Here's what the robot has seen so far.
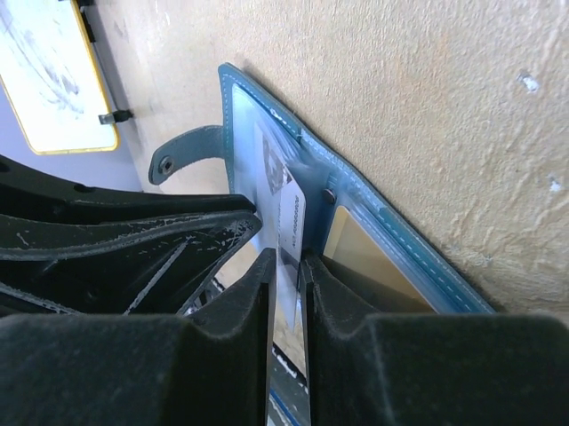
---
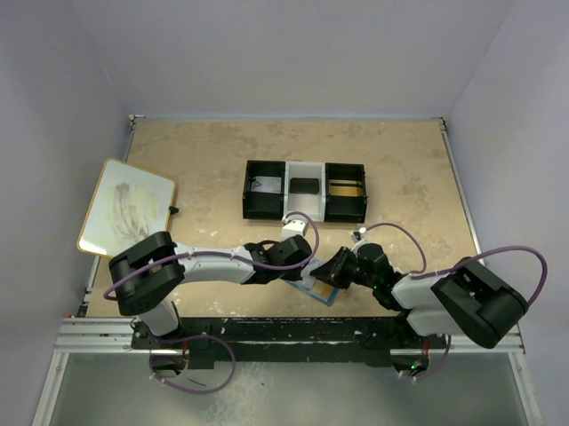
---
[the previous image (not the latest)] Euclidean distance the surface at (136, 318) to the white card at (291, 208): 3.8 inches
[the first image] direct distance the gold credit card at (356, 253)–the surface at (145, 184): 23.3 inches
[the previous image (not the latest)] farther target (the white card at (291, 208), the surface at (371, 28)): The white card at (291, 208)
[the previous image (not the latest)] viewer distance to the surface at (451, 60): 2.9 inches
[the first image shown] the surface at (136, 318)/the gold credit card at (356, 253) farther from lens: The gold credit card at (356, 253)
